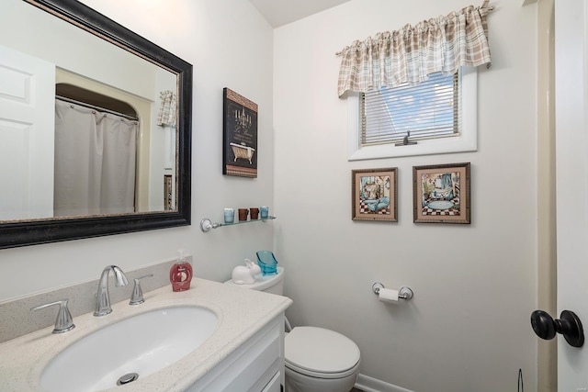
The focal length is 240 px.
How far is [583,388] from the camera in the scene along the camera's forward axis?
0.48m

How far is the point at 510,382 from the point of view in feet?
4.16

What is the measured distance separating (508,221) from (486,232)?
4.5 inches

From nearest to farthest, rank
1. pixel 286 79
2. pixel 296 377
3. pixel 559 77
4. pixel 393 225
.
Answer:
pixel 559 77 < pixel 296 377 < pixel 393 225 < pixel 286 79

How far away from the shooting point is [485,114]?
4.31 ft

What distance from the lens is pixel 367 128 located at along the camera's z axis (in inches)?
63.9

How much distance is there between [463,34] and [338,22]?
2.62ft

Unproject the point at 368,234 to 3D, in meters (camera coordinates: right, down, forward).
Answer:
(0.50, 0.26, 1.59)

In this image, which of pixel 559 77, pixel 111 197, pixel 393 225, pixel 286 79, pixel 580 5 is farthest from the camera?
pixel 286 79

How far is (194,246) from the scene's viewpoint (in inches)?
49.6

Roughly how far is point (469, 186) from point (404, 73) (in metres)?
0.75

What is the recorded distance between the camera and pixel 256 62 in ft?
5.69

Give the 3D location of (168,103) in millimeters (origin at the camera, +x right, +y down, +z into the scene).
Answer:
(-594, -440, 1134)

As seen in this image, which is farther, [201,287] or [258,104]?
[258,104]

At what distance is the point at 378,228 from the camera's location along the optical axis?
5.12ft

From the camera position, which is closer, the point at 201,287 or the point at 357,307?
the point at 201,287

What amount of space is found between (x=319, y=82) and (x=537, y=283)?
1.73 meters

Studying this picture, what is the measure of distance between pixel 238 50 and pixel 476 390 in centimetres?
247

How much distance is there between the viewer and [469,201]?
1.32m

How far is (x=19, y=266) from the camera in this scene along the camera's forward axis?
72 cm

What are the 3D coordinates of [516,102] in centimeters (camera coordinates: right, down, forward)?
(117, -49, 125)

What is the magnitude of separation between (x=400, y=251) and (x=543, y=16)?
1.38m

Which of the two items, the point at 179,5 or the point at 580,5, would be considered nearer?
the point at 580,5
